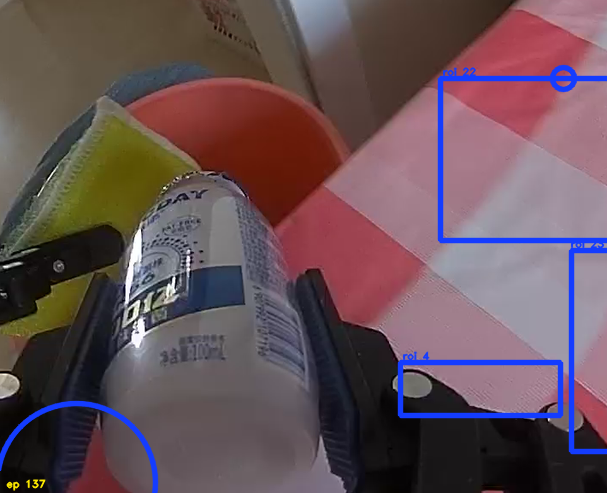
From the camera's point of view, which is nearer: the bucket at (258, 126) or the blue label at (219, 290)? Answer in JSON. {"estimate": "blue label"}
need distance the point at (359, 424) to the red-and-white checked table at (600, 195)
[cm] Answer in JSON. {"estimate_cm": 11.9}
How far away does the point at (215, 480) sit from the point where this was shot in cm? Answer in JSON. {"estimate_cm": 8.8}
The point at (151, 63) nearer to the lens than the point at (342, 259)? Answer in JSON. {"estimate": false}
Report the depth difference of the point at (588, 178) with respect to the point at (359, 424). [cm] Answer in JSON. {"estimate_cm": 7.5}
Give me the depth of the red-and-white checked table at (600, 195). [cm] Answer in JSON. {"estimate_cm": 14.9}
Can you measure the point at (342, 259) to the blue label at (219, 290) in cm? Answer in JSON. {"estimate_cm": 7.9}
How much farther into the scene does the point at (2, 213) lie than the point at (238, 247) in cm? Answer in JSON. {"estimate_cm": 101.5}
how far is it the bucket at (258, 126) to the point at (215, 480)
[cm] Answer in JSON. {"estimate_cm": 27.7}
